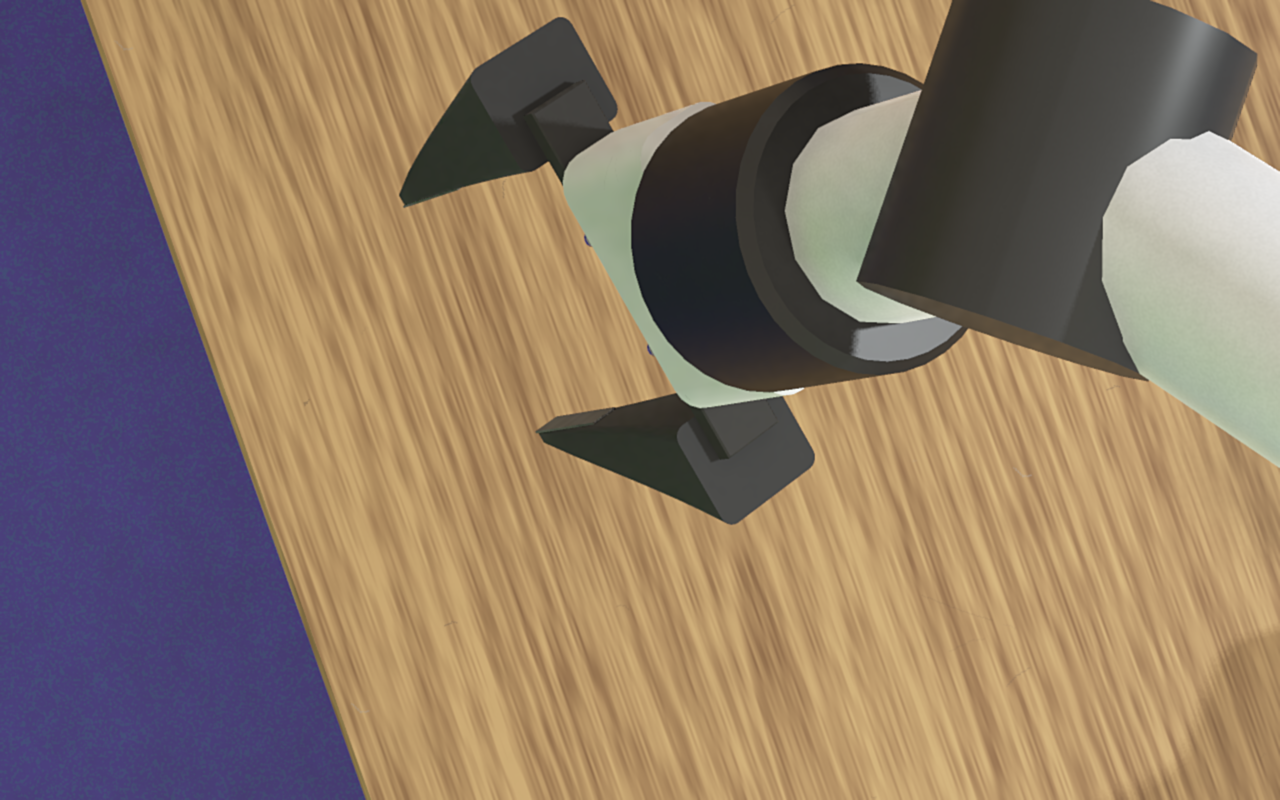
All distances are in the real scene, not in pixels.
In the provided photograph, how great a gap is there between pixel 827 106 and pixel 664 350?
109 mm

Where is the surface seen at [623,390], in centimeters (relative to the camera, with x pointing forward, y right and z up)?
(99.4, -0.6, 0.3)

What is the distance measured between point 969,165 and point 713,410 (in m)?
0.199

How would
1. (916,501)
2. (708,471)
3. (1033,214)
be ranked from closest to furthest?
(1033,214) → (708,471) → (916,501)

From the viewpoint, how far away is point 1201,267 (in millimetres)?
594

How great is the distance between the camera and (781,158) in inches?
26.97

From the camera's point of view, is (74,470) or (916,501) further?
(74,470)

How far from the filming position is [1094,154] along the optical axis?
0.603 metres

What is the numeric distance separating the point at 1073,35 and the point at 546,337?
1.349ft

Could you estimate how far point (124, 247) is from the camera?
67.21 inches

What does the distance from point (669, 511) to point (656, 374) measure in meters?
0.046

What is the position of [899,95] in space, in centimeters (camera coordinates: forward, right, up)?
(70.2, 6.2, 7.2)

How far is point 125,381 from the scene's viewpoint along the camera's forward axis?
170.8 centimetres

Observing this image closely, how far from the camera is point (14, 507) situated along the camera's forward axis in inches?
67.25

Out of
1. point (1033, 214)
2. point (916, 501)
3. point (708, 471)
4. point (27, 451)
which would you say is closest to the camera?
point (1033, 214)

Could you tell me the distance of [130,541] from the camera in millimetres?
1708

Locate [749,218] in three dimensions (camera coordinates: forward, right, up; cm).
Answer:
(68.0, 2.5, 4.2)

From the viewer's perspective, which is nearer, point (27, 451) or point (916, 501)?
point (916, 501)

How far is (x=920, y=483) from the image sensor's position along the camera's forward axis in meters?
0.994

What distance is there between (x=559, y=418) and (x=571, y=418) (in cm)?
1.0

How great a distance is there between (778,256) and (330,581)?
0.353 m

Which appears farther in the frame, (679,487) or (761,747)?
(761,747)

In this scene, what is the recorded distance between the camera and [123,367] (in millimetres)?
1708
